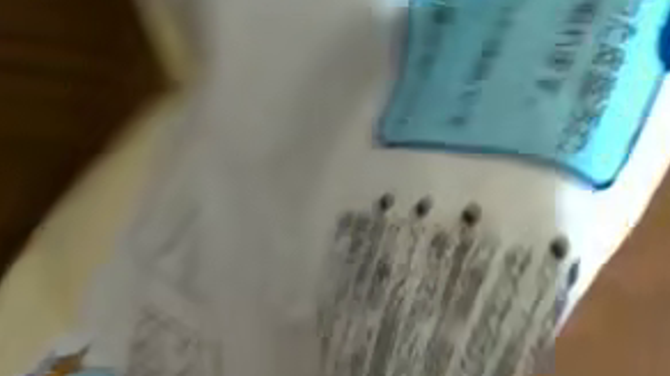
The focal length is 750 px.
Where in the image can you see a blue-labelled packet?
[267, 246]

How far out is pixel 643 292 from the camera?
0.492m

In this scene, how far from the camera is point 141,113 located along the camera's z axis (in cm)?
16.8

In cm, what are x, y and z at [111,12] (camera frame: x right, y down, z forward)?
(-4.8, -3.8, 16.0)

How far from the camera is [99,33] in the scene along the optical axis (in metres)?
0.159

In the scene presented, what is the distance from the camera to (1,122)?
0.472 ft

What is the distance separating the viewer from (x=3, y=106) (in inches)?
5.66

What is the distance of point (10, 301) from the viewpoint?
14.7 centimetres

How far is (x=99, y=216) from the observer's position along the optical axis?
6.12 inches

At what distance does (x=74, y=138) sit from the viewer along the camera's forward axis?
0.513 ft
